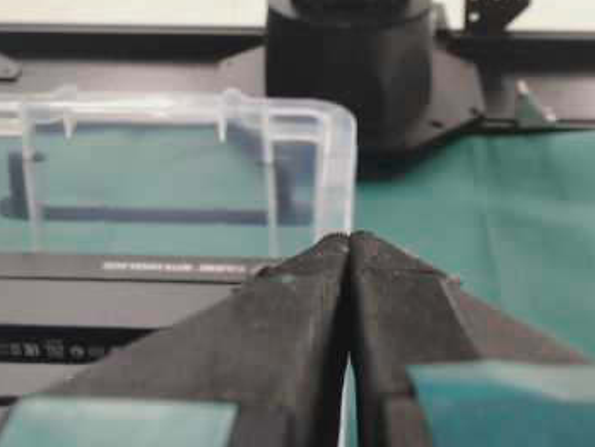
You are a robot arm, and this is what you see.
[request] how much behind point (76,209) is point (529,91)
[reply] My estimate is 18.3 centimetres.
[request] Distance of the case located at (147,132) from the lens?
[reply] Estimated at 43.7 centimetres.
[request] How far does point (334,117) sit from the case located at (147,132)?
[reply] 7.5 centimetres or so.
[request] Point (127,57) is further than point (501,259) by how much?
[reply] It's 17.4 centimetres farther away.
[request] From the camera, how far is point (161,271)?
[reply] About 45.8 centimetres from the camera.
